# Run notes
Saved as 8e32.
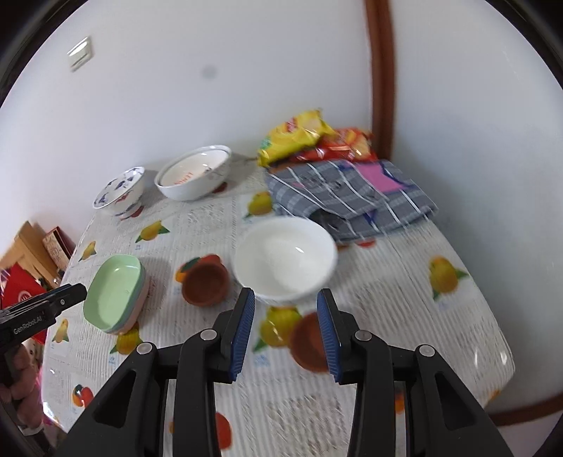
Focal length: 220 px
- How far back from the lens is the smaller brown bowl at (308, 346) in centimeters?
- 21.6 cm
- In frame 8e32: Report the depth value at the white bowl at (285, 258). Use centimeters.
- 30.5 cm
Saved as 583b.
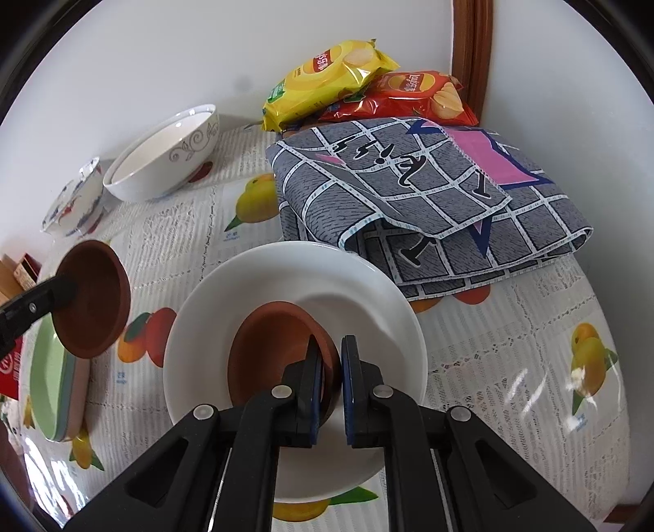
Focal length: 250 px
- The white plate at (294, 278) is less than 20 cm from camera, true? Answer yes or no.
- yes
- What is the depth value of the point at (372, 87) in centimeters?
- 25.5 cm
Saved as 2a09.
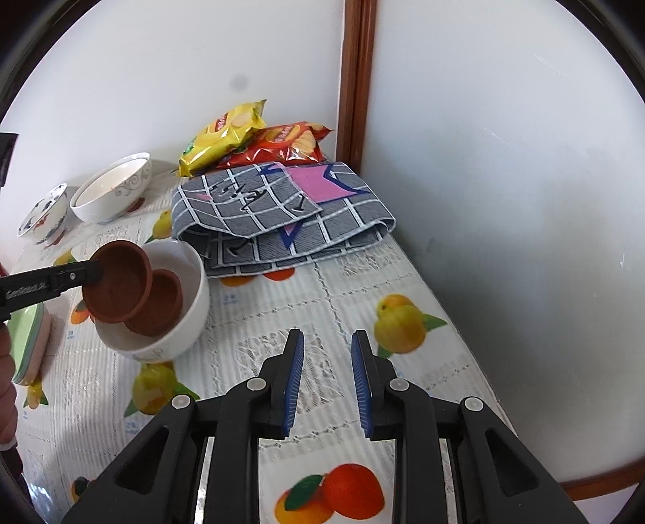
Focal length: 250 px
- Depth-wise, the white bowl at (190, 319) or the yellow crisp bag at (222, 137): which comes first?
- the white bowl
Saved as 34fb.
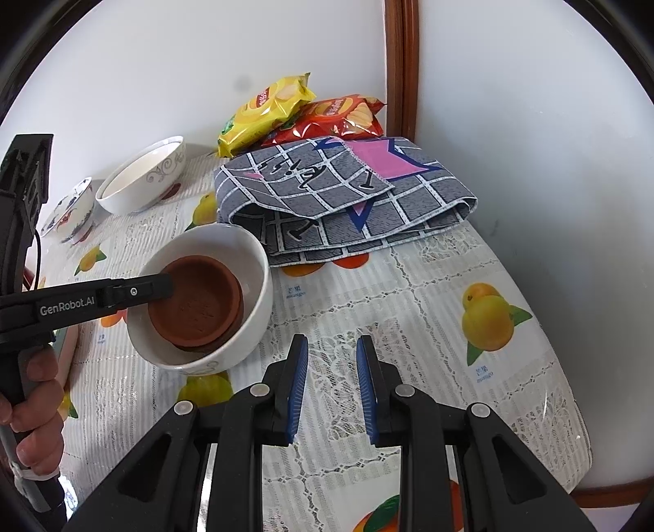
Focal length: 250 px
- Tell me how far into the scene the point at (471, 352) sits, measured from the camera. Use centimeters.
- 17.5 cm
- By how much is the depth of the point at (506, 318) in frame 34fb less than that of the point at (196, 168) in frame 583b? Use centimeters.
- 8.8 cm
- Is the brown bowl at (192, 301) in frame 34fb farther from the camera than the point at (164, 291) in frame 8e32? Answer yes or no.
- no
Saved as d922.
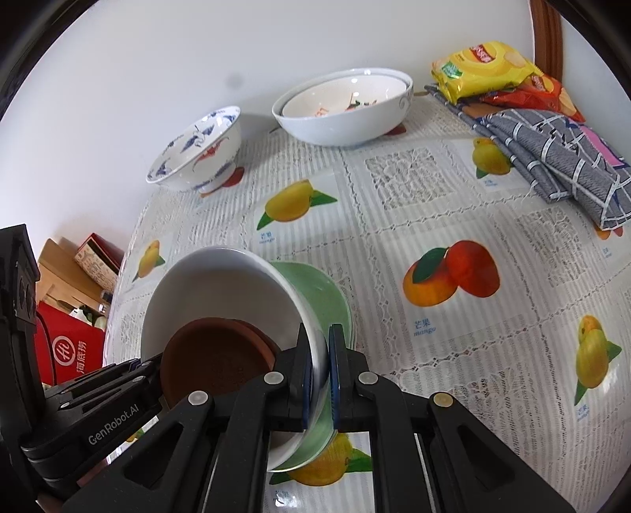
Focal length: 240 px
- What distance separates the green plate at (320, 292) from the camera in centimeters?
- 15.5 cm
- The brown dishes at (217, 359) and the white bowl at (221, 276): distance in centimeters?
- 5.0 cm
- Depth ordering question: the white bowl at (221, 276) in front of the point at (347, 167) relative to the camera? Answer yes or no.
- yes
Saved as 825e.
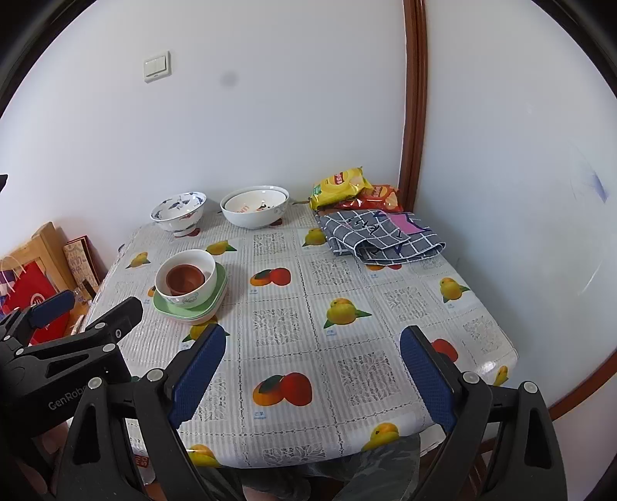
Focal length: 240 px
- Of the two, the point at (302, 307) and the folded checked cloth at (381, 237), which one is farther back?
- the folded checked cloth at (381, 237)
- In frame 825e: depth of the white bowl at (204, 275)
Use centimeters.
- 40.6 cm
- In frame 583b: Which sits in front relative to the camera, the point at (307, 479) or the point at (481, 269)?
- the point at (307, 479)
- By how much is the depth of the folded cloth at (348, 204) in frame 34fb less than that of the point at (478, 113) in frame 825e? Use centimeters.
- 18.4 cm
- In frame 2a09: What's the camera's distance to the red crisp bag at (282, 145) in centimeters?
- 36.6 cm
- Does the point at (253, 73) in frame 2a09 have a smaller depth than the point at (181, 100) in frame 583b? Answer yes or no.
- no
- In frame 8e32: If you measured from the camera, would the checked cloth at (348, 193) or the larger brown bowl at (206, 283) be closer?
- the larger brown bowl
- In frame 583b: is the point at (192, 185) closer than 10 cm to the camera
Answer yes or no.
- no
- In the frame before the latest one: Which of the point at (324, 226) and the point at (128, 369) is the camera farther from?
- the point at (324, 226)
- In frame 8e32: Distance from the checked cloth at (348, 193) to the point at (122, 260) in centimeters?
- 43.4 cm
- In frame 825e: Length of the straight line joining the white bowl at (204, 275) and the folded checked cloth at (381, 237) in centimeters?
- 40.0 cm
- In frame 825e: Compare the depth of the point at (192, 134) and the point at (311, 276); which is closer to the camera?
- the point at (311, 276)
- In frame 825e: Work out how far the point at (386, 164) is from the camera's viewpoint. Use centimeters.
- 77.6 cm
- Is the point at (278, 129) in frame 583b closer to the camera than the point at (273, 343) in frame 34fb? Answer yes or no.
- no
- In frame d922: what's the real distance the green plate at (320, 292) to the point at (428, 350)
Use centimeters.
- 8.8 cm
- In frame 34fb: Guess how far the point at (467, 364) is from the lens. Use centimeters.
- 16.9 cm
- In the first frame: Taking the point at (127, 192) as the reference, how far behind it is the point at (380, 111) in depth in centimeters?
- 10.3 cm
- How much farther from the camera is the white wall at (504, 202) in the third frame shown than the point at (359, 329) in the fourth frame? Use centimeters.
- 5.6 cm
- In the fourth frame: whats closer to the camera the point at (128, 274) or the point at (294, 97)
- the point at (128, 274)
